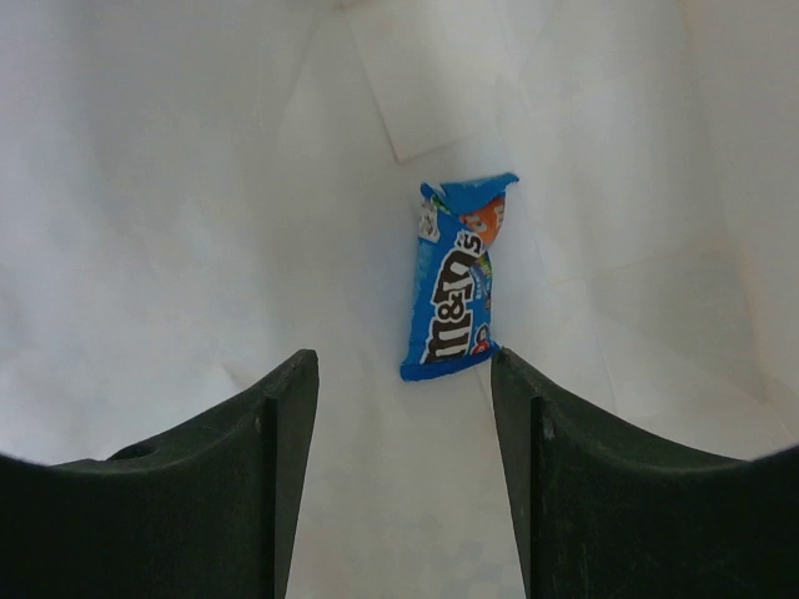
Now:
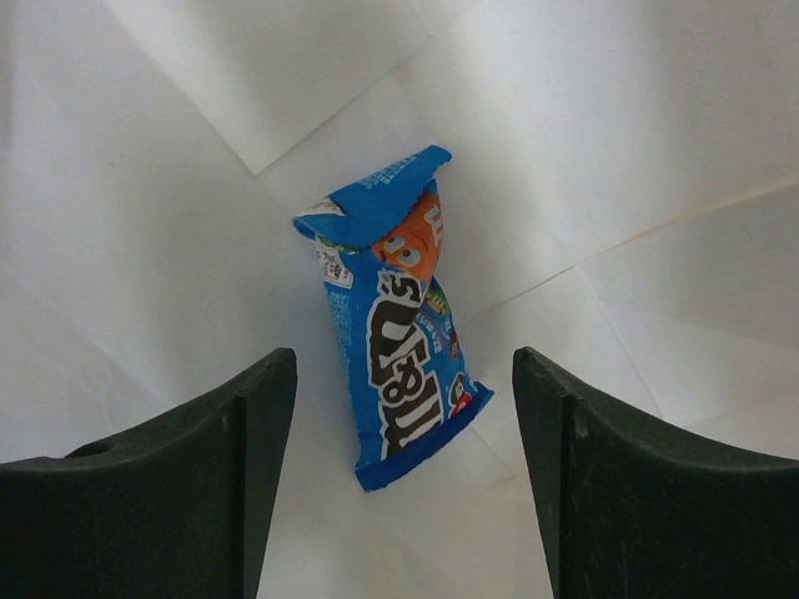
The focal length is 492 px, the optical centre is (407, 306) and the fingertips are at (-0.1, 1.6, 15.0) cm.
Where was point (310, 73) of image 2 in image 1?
[449, 114]
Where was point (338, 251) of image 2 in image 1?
[438, 212]
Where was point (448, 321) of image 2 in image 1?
[489, 284]
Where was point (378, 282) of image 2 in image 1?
[456, 239]
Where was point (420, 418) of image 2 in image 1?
[454, 339]
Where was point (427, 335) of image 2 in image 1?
[475, 283]
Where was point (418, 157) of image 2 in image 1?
[498, 177]
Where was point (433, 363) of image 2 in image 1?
[473, 305]
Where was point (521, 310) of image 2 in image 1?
[538, 298]
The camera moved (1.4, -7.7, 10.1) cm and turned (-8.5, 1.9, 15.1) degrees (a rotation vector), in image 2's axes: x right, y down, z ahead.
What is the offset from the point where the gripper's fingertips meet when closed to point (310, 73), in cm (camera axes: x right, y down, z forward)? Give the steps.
In image 1: (449, 114)
Lens distortion: small
Corrected for the turn = (449, 114) rotated by (8.5, -1.9, -15.1) degrees = (370, 22)
Parallax in x = 370 − 310 = 60 px
Pixels from centre = 370 − 407 = -37 px
Depth = (focal length × move right − pixels from centre × move ahead) ÷ parallax = (492 × 1.4 − (-37) × 10.1) ÷ 60 = (688.8 − (-373.7)) ÷ 60 = 1062.5 ÷ 60 = 17.7 cm
Right of the camera = (x − centre x) × depth ÷ focal length = (310 − 407) × 17.7 ÷ 492 = -3.5 cm
Down from the camera = (y − centre y) × depth ÷ focal length = (73 − 306) × 17.7 ÷ 492 = -8.4 cm
From the fingertips = (right, down, depth) − fingertips = (-3.5, -8.4, 17.7) − (-0.1, 1.6, 15.0) = (-3.4, -10.0, 2.7) cm
Would the fingertips close on that exact spot? no
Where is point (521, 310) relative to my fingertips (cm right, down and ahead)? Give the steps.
In image 1: (538, 298)
Lens distortion: small
Corrected for the turn = (538, 298) rotated by (8.5, -1.9, -15.1) degrees = (507, 193)
Parallax in y = 193 − 310 = -117 px
Pixels from centre = 193 − 306 = -113 px
Depth = (focal length × move down − pixels from centre × move ahead) ÷ parallax = (492 × (-7.7) − (-113) × 10.1) ÷ (-117) = (-3788.4 − (-1141.3)) ÷ (-117) = -2647.1 ÷ (-117) = 22.6 cm
Right of the camera = (x − centre x) × depth ÷ focal length = (521 − 407) × 22.6 ÷ 492 = 5.2 cm
Down from the camera = (y − centre y) × depth ÷ focal length = (310 − 306) × 22.6 ÷ 492 = 0.2 cm
From the fingertips = (right, down, depth) − fingertips = (5.2, 0.2, 22.6) − (-0.1, 1.6, 15.0) = (5.3, -1.4, 7.6) cm
Would the fingertips close on that exact spot? no
